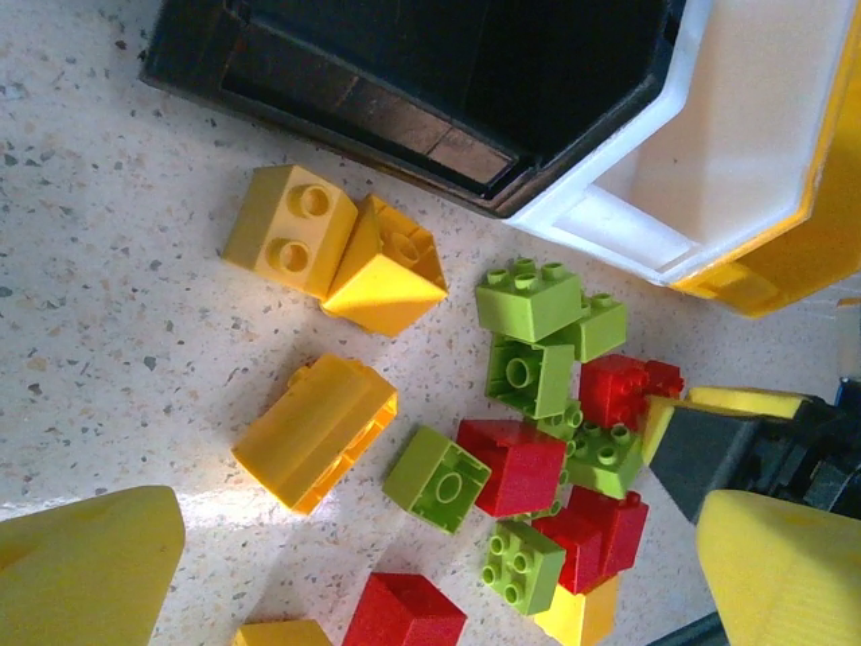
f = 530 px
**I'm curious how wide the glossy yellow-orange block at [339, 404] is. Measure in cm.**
It measures about 4.6cm.

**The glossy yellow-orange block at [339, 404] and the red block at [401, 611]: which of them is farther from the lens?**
It's the red block.

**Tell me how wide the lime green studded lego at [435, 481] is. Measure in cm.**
roughly 3.6cm

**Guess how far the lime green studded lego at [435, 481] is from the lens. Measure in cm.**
Approximately 20.7cm.

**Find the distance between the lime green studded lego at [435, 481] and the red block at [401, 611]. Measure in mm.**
Just about 52mm.

